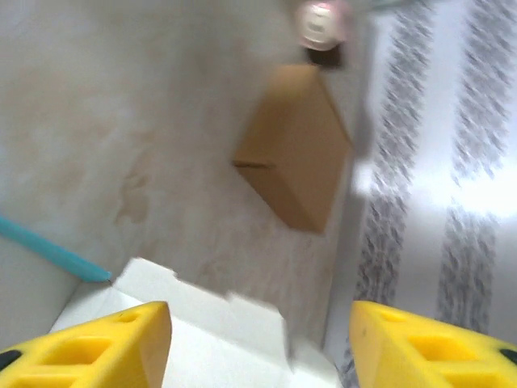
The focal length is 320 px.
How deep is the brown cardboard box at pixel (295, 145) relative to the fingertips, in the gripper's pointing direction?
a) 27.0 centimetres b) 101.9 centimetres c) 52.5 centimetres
a)

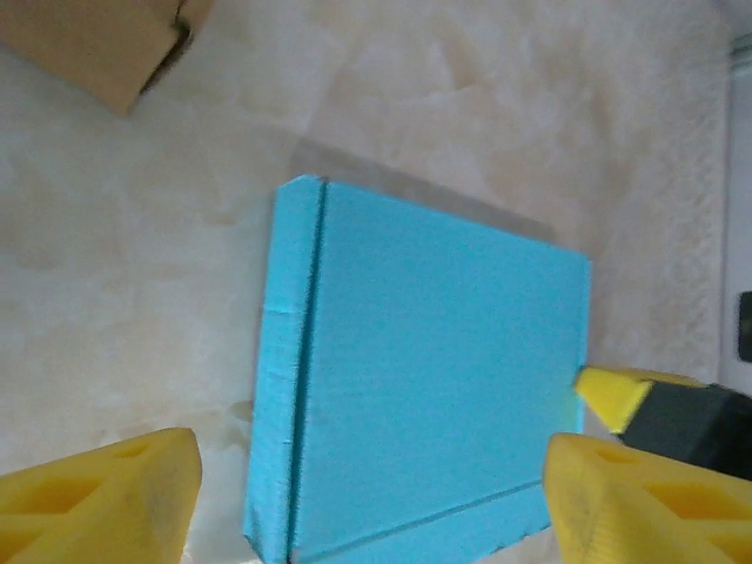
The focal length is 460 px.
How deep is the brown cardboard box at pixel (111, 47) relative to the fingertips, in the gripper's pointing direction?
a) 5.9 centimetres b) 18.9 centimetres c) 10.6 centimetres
a)

